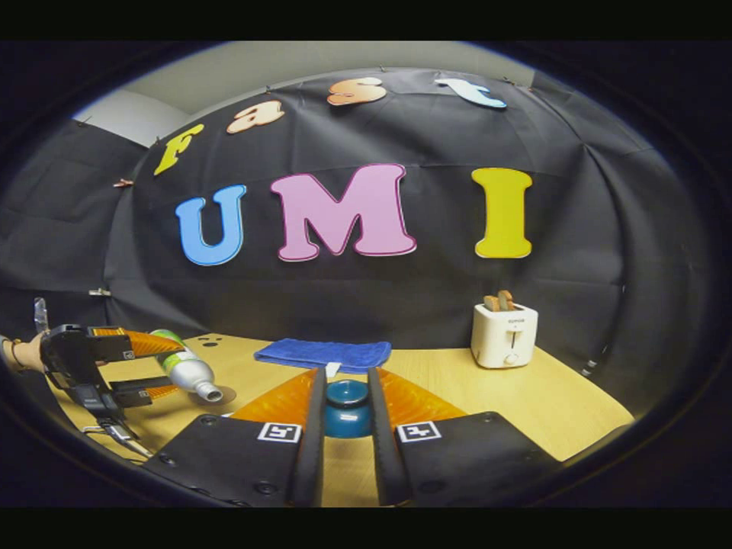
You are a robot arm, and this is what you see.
Input: which is deeper point (315, 409) or point (216, 306)
Output: Point (216, 306).
Input: What's the depth to point (503, 288)?
Output: Approximately 493 millimeters.
Input: Need depth of point (283, 271) from the camera.
Output: Approximately 604 millimeters.
Input: Check whether the distance from the camera to point (309, 385) is below 51 millimeters.
Output: No.
Input: Between point (202, 401) and point (449, 364), which is further from where the shot was taken?
Output: Point (449, 364).
Input: Find the real distance, not the image one, between point (216, 306) and point (449, 364).
Output: Approximately 760 millimeters.
